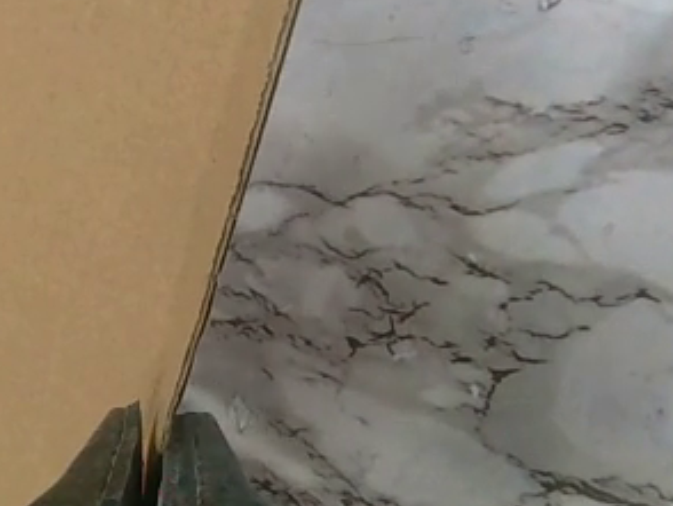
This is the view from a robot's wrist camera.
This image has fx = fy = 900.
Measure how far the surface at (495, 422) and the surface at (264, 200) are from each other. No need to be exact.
0.10m

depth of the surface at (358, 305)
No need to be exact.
0.26m

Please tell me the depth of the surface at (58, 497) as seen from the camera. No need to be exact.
0.10m

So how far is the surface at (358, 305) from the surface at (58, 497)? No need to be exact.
0.17m

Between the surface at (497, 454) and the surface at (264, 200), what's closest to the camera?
The surface at (497, 454)

